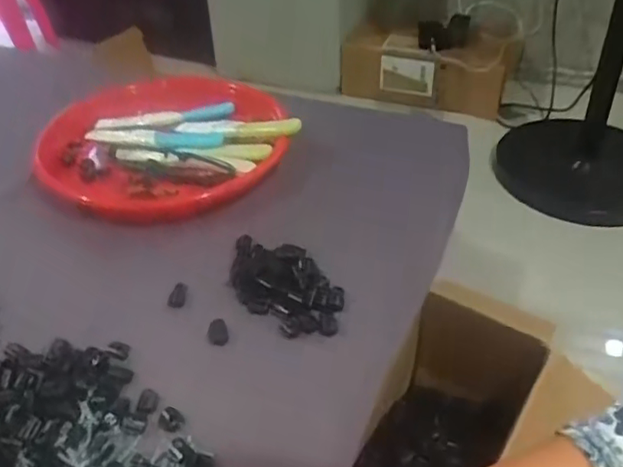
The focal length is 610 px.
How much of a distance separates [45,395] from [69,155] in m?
0.33

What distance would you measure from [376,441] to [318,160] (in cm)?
41.7

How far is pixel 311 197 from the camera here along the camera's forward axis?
93.1 cm

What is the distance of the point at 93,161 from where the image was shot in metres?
0.63

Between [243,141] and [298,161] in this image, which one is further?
[298,161]

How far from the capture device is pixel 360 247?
1.01 meters

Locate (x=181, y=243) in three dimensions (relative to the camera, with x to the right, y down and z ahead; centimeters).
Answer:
(-12.3, 1.0, 57.6)

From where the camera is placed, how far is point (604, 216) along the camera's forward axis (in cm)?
162.6

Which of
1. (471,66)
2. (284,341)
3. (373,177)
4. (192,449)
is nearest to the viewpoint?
(192,449)

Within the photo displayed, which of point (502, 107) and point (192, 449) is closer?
point (192, 449)

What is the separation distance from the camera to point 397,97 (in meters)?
2.03

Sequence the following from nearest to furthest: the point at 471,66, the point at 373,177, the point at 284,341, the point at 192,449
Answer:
the point at 192,449 → the point at 284,341 → the point at 373,177 → the point at 471,66

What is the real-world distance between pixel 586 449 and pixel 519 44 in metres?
2.00

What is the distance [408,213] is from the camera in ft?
3.07

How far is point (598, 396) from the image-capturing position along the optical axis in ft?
2.72

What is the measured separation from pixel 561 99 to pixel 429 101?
1.678 ft

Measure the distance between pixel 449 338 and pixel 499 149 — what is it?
108.3 cm

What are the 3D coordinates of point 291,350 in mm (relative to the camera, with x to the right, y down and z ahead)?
(-15, 89, 464)

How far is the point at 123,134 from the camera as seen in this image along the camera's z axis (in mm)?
676

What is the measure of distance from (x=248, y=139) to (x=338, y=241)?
381mm

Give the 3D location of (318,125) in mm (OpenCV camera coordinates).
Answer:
(9, -145, 814)

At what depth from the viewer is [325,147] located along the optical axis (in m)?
0.84
